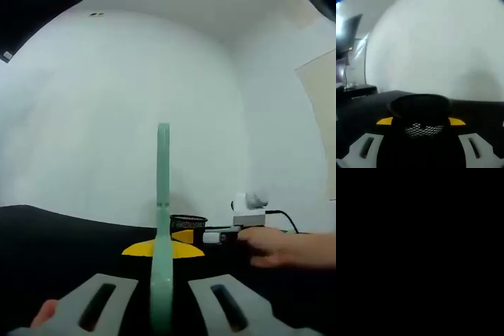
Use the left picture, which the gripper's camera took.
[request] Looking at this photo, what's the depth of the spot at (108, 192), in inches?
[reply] Approximately 21.8 in.
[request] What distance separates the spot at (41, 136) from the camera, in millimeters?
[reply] That's 462 mm.
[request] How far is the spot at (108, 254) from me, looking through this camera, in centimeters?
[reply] Its depth is about 24.5 cm.
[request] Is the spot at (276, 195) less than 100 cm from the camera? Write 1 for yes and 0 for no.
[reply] 1
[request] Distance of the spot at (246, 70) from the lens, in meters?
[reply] Somewhere near 0.886 m.
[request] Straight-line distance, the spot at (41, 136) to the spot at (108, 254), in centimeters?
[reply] Best guess: 58.3 cm.
